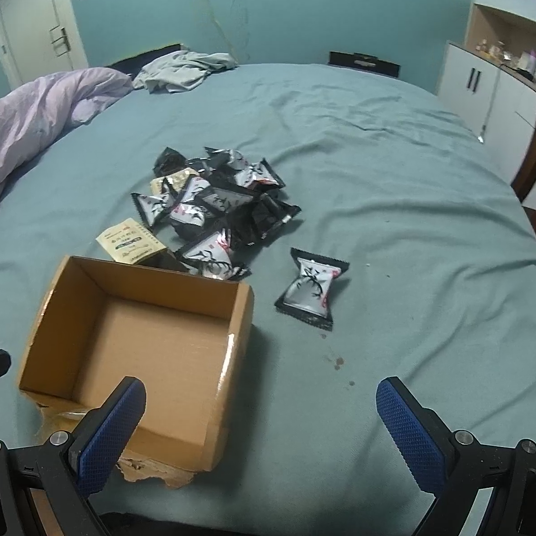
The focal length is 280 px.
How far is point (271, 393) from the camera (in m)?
0.227
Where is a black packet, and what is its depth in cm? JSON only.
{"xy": [170, 160], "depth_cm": 34.7}
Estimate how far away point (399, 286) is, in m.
0.265
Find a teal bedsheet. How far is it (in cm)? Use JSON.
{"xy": [447, 300], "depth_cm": 25.2}
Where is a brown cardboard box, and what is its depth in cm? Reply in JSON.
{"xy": [110, 322], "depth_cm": 26.0}
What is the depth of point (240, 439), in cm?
20.9
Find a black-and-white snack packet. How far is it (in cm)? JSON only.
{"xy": [305, 300], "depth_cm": 25.5}
